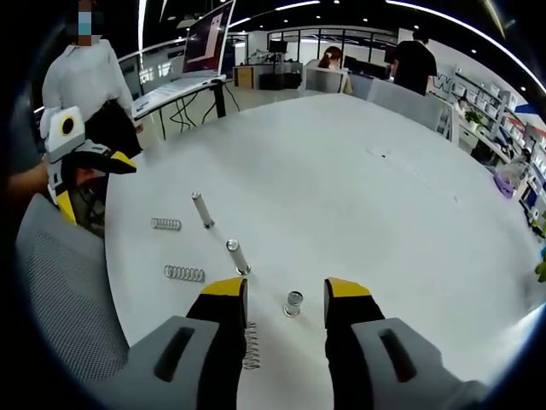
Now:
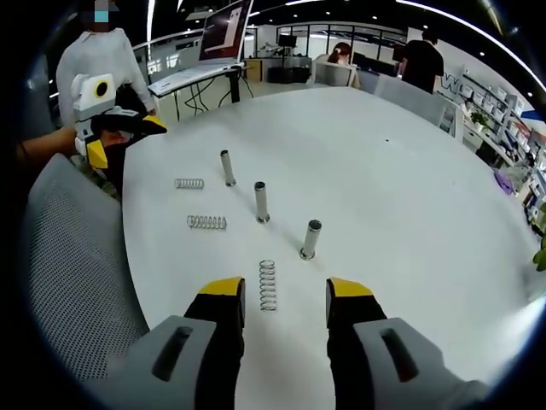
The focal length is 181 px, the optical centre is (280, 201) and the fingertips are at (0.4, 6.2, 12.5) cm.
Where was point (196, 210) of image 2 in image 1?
[174, 256]
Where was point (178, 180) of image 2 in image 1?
[155, 220]
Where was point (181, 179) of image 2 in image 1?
[158, 219]
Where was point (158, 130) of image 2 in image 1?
[127, 169]
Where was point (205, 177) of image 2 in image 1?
[182, 215]
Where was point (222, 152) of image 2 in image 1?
[195, 196]
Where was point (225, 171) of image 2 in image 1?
[201, 214]
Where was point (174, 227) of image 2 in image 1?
[154, 274]
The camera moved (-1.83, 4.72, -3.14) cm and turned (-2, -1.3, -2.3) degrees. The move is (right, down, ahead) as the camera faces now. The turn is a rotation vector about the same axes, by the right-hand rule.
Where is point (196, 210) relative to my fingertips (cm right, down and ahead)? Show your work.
Same point in image 1: (174, 256)
Lens distortion: too large to triangulate
Estimated depth ≈ 23.8 cm
Right of the camera ≈ -11.9 cm
Down from the camera ≈ 1.4 cm
Offset = (right, down, depth) - fingertips = (-11.9, 1.4, 23.8) - (0.4, 6.2, 12.5) = (-12.3, -4.8, 11.3) cm
Would the fingertips close on that exact spot? no
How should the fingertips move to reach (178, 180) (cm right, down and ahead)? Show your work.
Same point in image 1: (155, 220)
Lens distortion: too large to triangulate
Estimated depth ≈ 26.9 cm
Right of the camera ≈ -17.1 cm
Down from the camera ≈ -3.4 cm
Offset = (right, down, depth) - fingertips = (-17.1, -3.4, 26.9) - (0.4, 6.2, 12.5) = (-17.5, -9.6, 14.4) cm
Would the fingertips close on that exact spot? no
